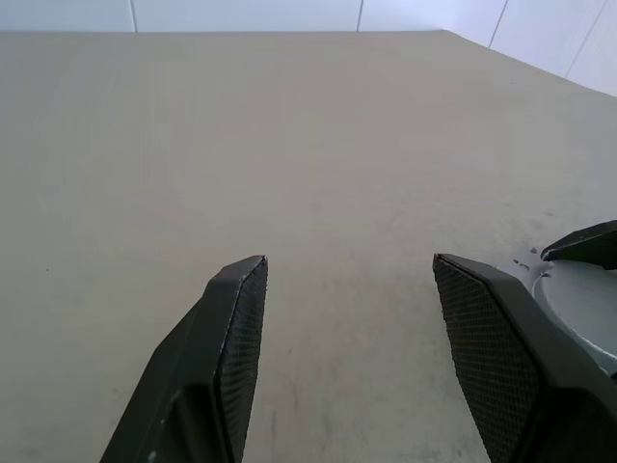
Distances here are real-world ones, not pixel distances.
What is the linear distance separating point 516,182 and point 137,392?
1.081 ft

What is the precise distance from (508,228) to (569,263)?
66 millimetres

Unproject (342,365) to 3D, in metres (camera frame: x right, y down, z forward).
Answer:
(0.014, 0.060, 0.173)

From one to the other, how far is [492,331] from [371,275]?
14.4 cm

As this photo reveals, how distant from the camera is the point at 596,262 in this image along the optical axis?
20.2cm

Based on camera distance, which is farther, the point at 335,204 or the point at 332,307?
the point at 335,204

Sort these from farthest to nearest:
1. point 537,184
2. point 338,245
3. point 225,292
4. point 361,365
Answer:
point 537,184, point 338,245, point 361,365, point 225,292

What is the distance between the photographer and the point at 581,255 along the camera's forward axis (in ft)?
0.655

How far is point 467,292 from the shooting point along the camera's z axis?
84 mm

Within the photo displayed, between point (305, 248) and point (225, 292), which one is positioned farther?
point (305, 248)

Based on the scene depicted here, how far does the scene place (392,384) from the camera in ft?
0.553

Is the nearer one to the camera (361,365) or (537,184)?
(361,365)

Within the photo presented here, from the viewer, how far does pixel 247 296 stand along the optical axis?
0.081m

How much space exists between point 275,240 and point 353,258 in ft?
0.154

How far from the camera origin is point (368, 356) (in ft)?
0.584

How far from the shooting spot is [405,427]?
155mm

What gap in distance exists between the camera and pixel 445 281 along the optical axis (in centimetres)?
9.8

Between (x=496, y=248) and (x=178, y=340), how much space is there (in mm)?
226

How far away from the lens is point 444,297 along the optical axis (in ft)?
0.325

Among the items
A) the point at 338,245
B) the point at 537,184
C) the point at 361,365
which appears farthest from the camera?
the point at 537,184

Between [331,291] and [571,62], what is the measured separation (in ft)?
3.220

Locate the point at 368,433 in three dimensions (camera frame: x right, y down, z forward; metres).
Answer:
(0.023, 0.080, 0.152)

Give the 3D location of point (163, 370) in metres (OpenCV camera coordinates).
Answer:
(-0.024, 0.023, 0.062)
